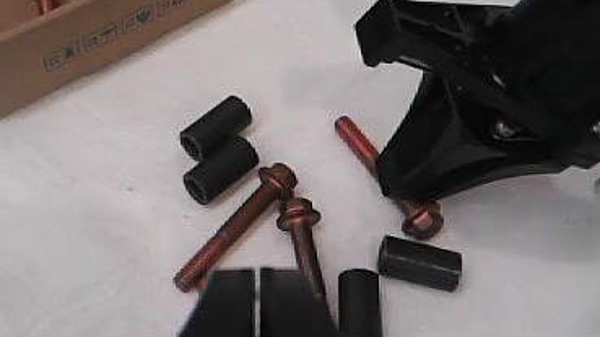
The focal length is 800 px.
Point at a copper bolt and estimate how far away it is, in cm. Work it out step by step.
Location: (277, 178)
Opposite edges: (174, 281), (289, 168)
Apparent span = √((289 - 174)² + (281 - 168)²) = 161 px
Actual span ≈ 7.3 cm
Depth = focal length · actual span / apparent span = 800 · 7.3 / 161 = 36.3 cm
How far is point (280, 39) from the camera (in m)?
0.438
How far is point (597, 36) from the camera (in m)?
0.268
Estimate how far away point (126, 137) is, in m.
0.393
